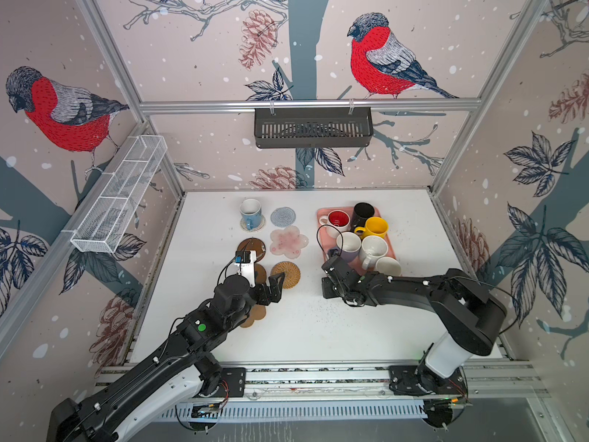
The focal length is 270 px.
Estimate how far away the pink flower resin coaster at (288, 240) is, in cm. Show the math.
True size ≈ 14.8 cm
Edges: (270, 236), (306, 245)
Apparent size = √((306 - 270)² + (245 - 236)²) = 37 px
Distance from the camera = focal length · true size / apparent size = 270 · 14.8 / 37 = 108.0 cm
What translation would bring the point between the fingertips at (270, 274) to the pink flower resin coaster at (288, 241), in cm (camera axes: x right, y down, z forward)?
4.5, -6.2, 28.3
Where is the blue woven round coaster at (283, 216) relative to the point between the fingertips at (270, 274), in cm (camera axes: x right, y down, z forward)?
2.3, -16.0, 35.7
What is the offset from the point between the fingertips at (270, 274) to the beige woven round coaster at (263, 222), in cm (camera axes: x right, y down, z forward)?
-5.9, -13.7, 34.9
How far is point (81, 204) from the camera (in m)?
0.702
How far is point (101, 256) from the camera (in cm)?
79.4
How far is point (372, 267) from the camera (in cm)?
91.4
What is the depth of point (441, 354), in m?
0.580
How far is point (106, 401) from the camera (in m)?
0.434
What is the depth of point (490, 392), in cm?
73.5
